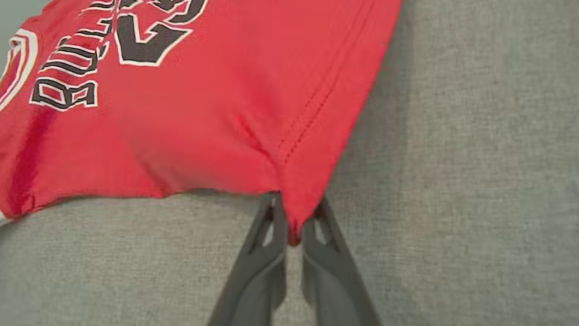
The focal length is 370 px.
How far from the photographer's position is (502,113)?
5.25 inches

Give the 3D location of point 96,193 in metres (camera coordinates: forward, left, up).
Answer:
(0.205, 0.109, -0.017)

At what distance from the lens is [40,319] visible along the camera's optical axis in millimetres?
193

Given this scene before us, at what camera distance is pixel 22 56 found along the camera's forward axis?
315 millimetres

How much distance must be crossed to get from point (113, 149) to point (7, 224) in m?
0.107

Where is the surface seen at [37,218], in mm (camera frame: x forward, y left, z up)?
(226, 159, -35)

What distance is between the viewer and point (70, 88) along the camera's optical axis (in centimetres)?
25.7

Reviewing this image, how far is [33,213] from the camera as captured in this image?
0.230 m

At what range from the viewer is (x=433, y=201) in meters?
0.130

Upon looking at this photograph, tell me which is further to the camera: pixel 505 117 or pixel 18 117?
pixel 18 117

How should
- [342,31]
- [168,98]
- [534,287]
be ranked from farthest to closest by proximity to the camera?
[168,98]
[342,31]
[534,287]

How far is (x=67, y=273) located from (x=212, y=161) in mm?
116

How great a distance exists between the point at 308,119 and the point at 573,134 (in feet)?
0.287

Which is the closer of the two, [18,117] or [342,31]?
[342,31]

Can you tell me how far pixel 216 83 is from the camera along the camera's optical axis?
0.177 meters

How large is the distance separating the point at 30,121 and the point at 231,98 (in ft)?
0.556

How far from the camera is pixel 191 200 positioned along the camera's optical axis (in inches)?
6.93

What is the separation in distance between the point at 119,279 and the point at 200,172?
0.072 meters

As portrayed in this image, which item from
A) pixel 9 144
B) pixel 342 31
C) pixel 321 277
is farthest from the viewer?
pixel 9 144

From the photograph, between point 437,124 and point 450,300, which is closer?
point 450,300

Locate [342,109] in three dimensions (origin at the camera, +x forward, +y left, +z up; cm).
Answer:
(13.8, -2.0, 2.0)

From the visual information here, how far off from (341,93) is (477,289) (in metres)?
0.082

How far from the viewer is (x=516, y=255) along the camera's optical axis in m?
0.114
